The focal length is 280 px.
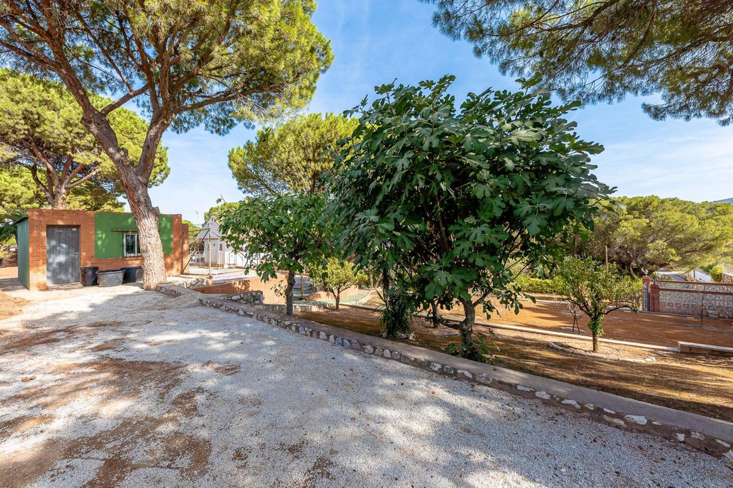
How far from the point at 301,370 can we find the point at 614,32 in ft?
19.2

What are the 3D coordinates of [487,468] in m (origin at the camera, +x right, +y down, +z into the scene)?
(0.68, 1.26, 1.56)

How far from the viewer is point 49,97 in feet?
36.0

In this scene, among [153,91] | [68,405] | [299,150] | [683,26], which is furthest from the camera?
[299,150]

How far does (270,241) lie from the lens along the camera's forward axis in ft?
17.2

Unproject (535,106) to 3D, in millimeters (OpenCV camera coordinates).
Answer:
(1571, -1280, 2596)

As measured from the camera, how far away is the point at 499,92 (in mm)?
2615

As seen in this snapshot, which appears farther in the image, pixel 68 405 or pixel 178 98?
pixel 178 98

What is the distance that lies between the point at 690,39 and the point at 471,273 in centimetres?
452

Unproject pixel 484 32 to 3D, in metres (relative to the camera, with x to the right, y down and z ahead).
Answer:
(1.78, -3.19, 4.21)

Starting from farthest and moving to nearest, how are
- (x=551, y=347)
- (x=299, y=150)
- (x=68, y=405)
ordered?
(x=299, y=150) → (x=551, y=347) → (x=68, y=405)

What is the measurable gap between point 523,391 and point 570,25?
4.87 meters

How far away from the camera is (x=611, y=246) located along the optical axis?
1497 centimetres

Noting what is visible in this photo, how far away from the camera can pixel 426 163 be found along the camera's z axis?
8.21 feet

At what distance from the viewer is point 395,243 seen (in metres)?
2.78

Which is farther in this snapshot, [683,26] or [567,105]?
[683,26]

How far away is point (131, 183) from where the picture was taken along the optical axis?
7488mm

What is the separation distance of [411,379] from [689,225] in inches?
735

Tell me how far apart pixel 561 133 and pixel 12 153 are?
702 inches

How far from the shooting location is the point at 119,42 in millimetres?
7480

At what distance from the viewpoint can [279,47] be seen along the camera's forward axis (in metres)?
7.00

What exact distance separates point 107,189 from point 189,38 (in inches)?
510

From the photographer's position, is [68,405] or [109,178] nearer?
[68,405]
